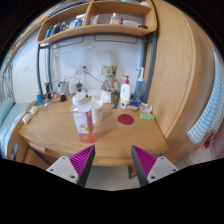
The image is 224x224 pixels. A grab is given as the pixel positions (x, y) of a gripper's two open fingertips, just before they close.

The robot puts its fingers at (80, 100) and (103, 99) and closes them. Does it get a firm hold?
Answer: No

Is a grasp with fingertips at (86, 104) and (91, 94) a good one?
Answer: No

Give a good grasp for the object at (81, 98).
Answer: [[68, 106], [92, 105]]

